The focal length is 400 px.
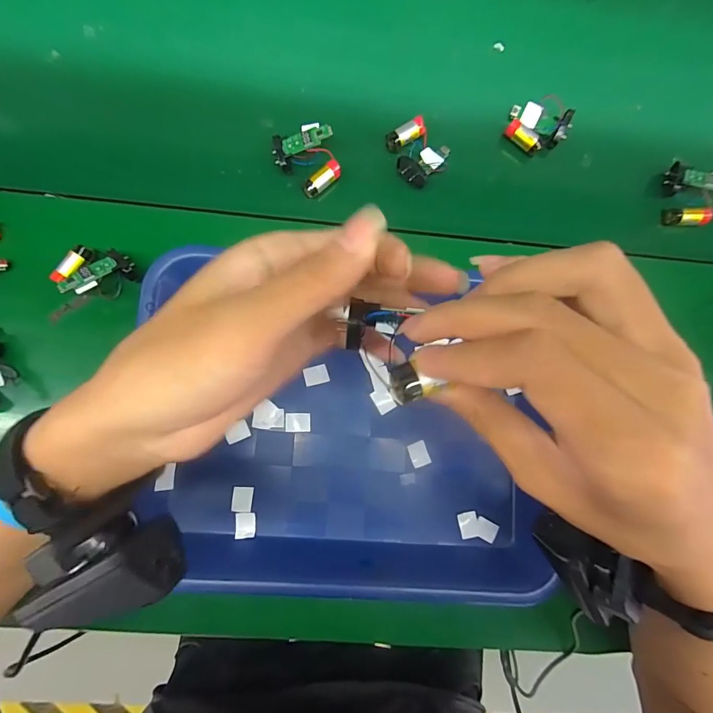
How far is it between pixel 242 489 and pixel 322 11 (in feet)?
1.509

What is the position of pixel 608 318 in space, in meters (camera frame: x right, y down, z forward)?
(0.082, -0.012, 0.130)

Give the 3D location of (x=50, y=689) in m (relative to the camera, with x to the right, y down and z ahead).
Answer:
(-0.363, 0.396, 0.476)

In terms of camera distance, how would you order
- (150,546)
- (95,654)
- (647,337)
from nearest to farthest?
(647,337) < (150,546) < (95,654)

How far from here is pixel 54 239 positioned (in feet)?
1.196

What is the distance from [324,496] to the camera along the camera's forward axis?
326 millimetres

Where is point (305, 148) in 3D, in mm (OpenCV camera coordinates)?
(-44, -179, 344)

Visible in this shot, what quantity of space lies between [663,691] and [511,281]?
1.008 feet

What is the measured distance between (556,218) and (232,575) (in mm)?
441

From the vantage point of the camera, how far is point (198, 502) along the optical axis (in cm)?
31.6

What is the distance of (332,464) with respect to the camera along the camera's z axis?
0.330 meters

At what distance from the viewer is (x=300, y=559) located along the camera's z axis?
0.312m

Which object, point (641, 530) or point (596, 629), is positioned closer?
point (641, 530)

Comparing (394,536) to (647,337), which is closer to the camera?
(647,337)

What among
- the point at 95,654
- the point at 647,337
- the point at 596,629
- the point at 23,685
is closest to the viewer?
the point at 647,337

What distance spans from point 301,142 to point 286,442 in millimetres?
256

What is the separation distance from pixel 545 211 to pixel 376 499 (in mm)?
328

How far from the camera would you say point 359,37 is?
1.320 feet

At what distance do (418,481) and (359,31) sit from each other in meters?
0.439

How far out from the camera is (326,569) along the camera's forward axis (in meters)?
0.308

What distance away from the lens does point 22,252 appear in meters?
0.350

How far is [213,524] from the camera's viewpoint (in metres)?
0.311
